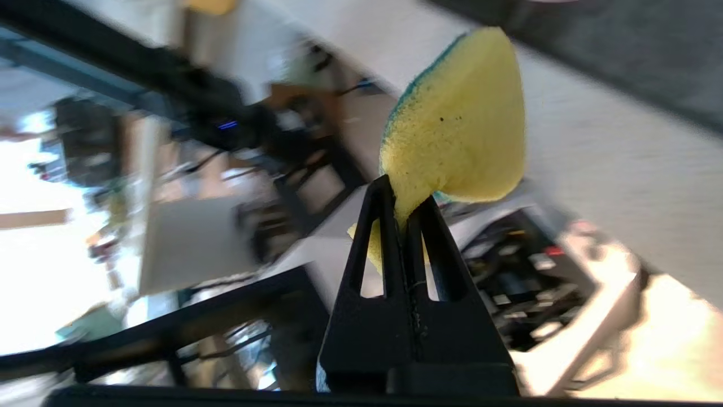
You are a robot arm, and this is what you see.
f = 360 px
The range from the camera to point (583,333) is 88.3 cm.
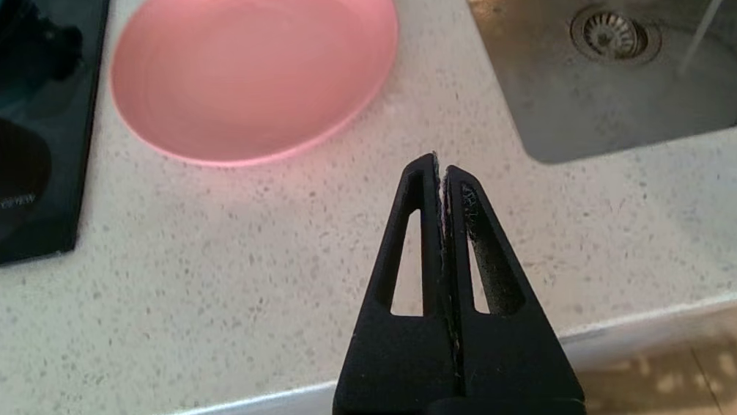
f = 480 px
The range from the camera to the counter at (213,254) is 29.6 cm.
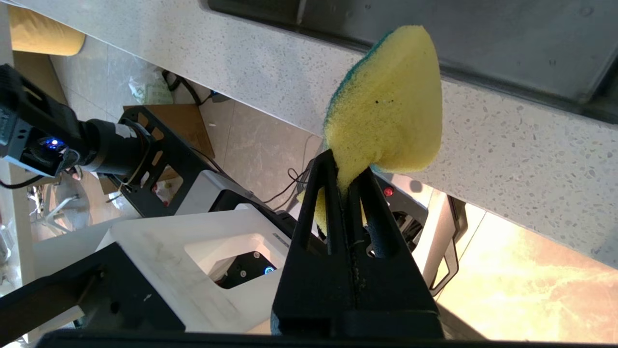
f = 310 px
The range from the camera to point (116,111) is 202.3 cm.
